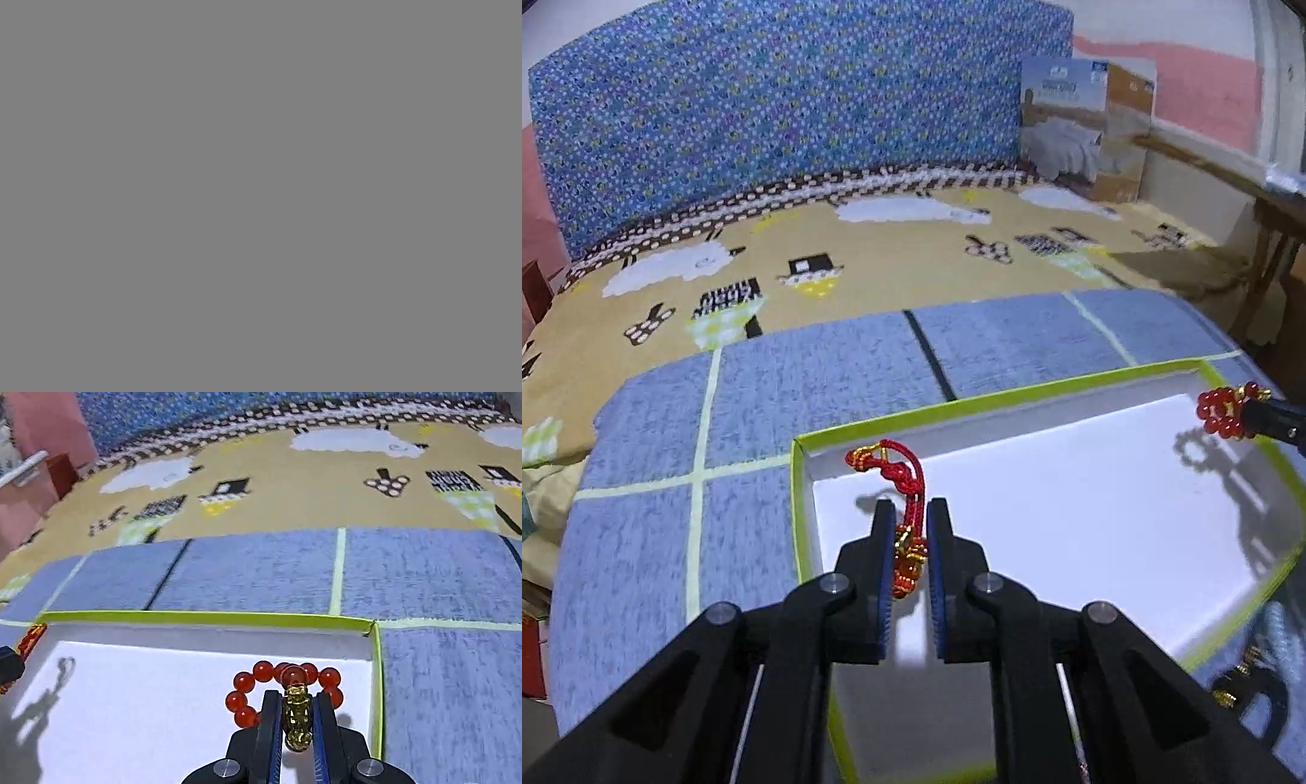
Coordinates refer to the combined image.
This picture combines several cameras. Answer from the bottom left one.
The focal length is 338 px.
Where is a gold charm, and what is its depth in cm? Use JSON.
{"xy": [296, 716], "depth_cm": 11.6}
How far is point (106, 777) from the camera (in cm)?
16.0
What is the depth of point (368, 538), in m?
0.29
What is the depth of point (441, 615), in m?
0.21
